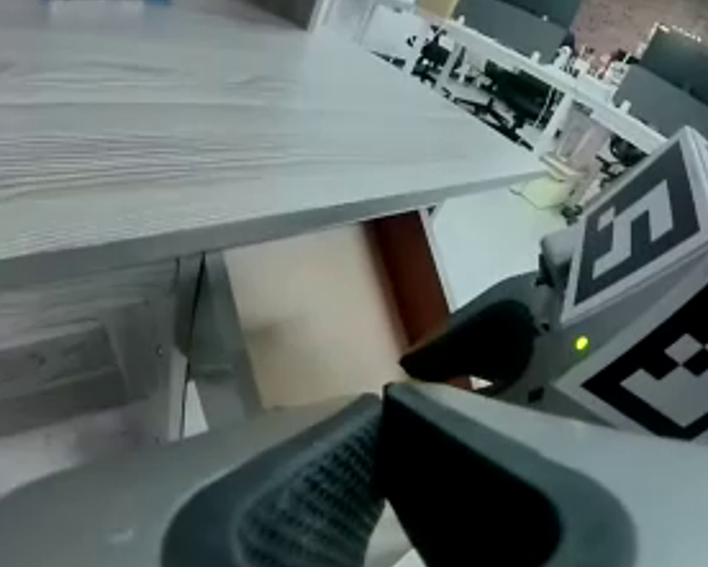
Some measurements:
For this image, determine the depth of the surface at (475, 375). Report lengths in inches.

9.0

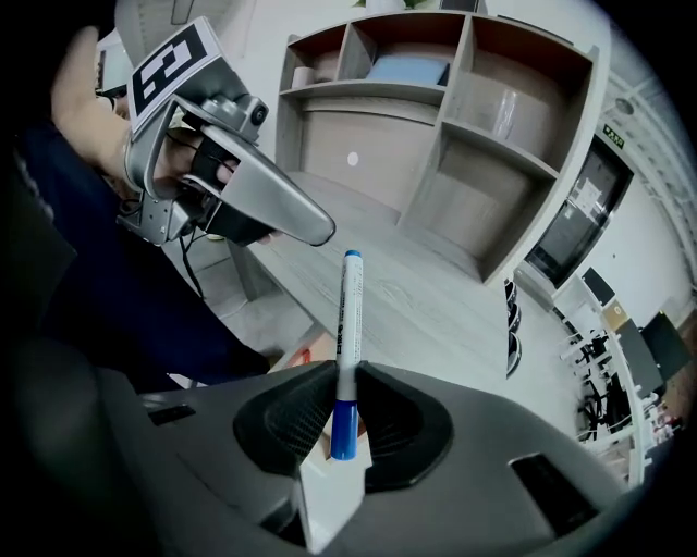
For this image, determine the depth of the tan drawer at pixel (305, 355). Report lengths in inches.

11.9

